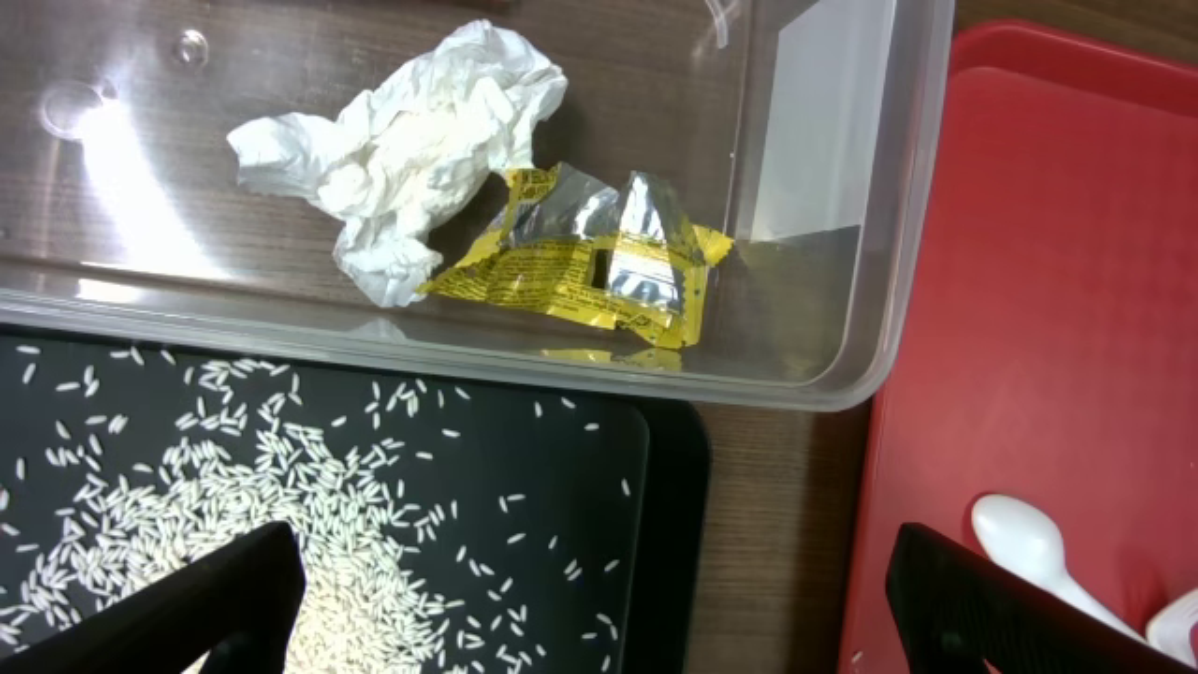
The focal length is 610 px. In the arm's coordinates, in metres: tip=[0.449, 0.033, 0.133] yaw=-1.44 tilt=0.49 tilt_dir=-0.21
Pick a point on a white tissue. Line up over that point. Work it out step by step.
White tissue: at (388, 167)
Going straight down, the gripper lands at: (532, 429)
Gap right in the image ≈ -0.049 m
Gap up in the image ≈ 0.088 m
Image right, in the arm's axes = (cos(yaw), sin(yaw)) = (cos(-1.44), sin(-1.44)) = (0.130, -0.991)
Image up, in the arm's axes = (-sin(yaw), cos(yaw)) = (0.991, 0.130)
Move = gap right * image right + gap up * image up = -0.049 * (0.130, -0.991) + 0.088 * (0.991, 0.130) = (0.081, 0.060) m
Goal = tip + move = (0.449, 0.033) + (0.081, 0.060) = (0.530, 0.093) m
Distance to move = sqrt(0.081^2 + 0.060^2) = 0.101 m
Lined up already (within 0.02 m)? 0.101 >= 0.02, so no
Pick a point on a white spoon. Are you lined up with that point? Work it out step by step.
White spoon: at (1017, 532)
Going straight down, the gripper lands at: (532, 429)
Gap right in the image ≈ 0.218 m
Gap up in the image ≈ -0.049 m
Image right, in the arm's axes = (cos(yaw), sin(yaw)) = (cos(-1.44), sin(-1.44)) = (0.130, -0.991)
Image up, in the arm's axes = (-sin(yaw), cos(yaw)) = (0.991, 0.130)
Move = gap right * image right + gap up * image up = 0.218 * (0.130, -0.991) + (-0.049) * (0.991, 0.130) = (-0.020, -0.222) m
Goal = tip + move = (0.449, 0.033) + (-0.020, -0.222) = (0.429, -0.189) m
Distance to move = sqrt((-0.020)^2 + (-0.222)^2) = 0.223 m
Lined up (within 0.02 m)? 0.223 >= 0.02, so no
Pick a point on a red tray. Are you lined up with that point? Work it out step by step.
Red tray: at (1037, 405)
Going straight down, the gripper lands at: (532, 429)
Gap right in the image ≈ 0.234 m
Gap up in the image ≈ 0.008 m
Image right, in the arm's axes = (cos(yaw), sin(yaw)) = (cos(-1.44), sin(-1.44)) = (0.130, -0.991)
Image up, in the arm's axes = (-sin(yaw), cos(yaw)) = (0.991, 0.130)
Move = gap right * image right + gap up * image up = 0.234 * (0.130, -0.991) + 0.008 * (0.991, 0.130) = (0.038, -0.231) m
Goal = tip + move = (0.449, 0.033) + (0.038, -0.231) = (0.487, -0.198) m
Distance to move = sqrt(0.038^2 + (-0.231)^2) = 0.234 m
Lined up (within 0.02 m)? 0.234 >= 0.02, so no
